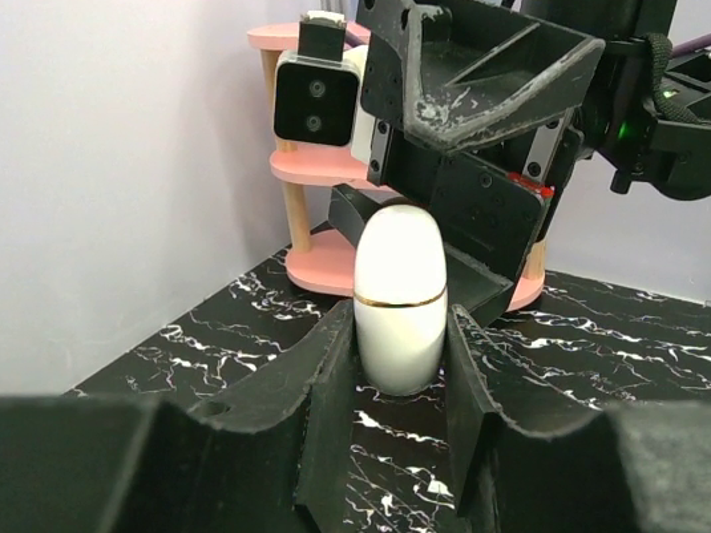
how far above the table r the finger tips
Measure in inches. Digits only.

13.4

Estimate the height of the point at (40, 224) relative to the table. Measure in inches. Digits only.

8.0

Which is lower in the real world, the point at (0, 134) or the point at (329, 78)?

point at (0, 134)

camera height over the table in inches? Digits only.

16.9

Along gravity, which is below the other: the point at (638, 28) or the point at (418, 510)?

point at (418, 510)

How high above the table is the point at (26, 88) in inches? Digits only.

13.3

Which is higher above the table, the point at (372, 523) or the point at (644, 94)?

point at (644, 94)

